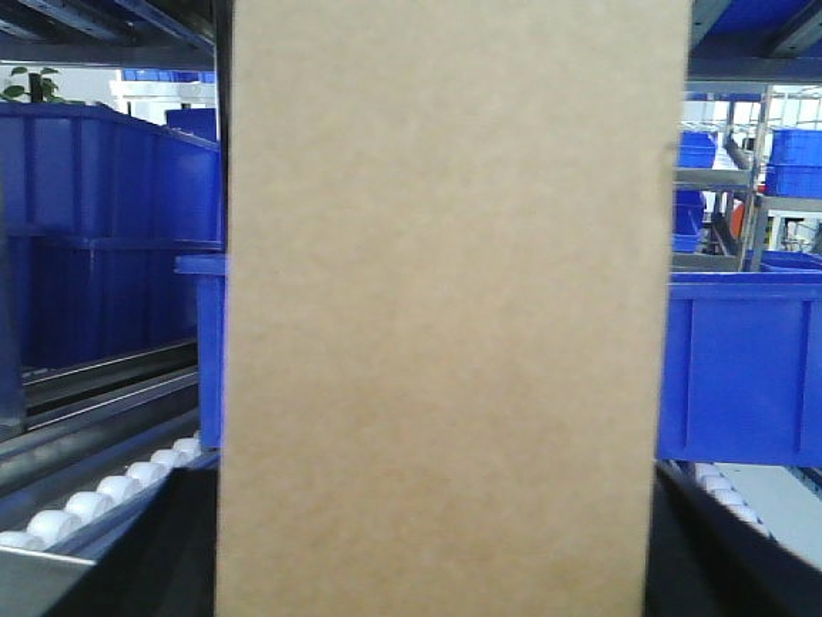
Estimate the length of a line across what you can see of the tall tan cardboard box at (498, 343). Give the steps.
Real span ≈ 4.9 cm
Endpoints: (227, 335), (662, 348)
Apparent span = √((662 − 227)² + (348 − 335)²) = 435 px
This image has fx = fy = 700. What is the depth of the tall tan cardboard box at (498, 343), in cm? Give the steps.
Distance from the camera = focal length × real span ÷ apparent span = 700 × 4.9 ÷ 435 = 7.9 cm
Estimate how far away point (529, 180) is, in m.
0.077
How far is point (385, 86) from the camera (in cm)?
7.7
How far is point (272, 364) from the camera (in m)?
0.080
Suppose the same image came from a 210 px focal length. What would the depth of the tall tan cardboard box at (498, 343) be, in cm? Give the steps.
Distance from the camera = focal length × real span ÷ apparent span = 210 × 4.9 ÷ 435 = 2.4 cm
